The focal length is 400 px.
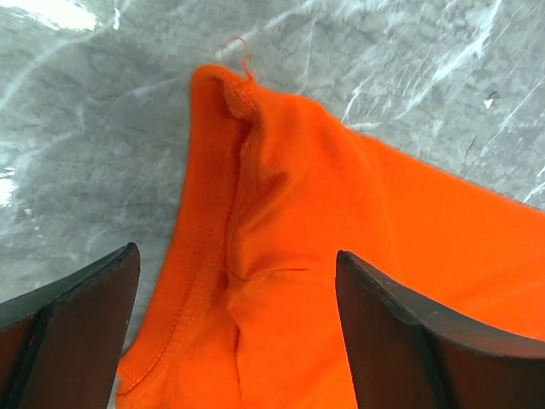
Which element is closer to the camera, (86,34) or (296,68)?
(86,34)

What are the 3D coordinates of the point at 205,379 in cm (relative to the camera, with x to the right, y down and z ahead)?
(-4.2, 11.0, 24.9)

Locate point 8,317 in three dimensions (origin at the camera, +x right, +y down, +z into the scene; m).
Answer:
(-0.054, 0.023, 0.078)

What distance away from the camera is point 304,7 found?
0.207m

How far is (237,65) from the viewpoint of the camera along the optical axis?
202 mm

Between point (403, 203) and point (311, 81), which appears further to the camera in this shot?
point (403, 203)

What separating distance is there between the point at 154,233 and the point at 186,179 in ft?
0.110

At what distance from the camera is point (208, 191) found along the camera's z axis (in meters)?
0.212

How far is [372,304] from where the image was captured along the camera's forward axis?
0.106m

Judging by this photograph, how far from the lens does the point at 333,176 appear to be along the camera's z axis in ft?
0.758

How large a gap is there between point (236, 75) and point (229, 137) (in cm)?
3.1

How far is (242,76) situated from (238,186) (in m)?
0.056

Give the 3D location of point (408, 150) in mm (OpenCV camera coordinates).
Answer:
(88, -35, 268)

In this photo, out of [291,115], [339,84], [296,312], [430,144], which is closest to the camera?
[291,115]

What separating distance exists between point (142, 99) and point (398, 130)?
0.157 metres

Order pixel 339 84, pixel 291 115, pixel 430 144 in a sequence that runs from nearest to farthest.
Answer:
pixel 291 115 < pixel 339 84 < pixel 430 144

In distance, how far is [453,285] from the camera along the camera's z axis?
0.317 m

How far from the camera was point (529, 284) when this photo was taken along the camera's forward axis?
0.357m

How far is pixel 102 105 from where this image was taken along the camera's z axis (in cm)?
18.0

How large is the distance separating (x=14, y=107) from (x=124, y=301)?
0.332 ft

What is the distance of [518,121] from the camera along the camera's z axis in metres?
0.304

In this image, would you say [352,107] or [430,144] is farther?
[430,144]

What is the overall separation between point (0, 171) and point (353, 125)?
18.6cm
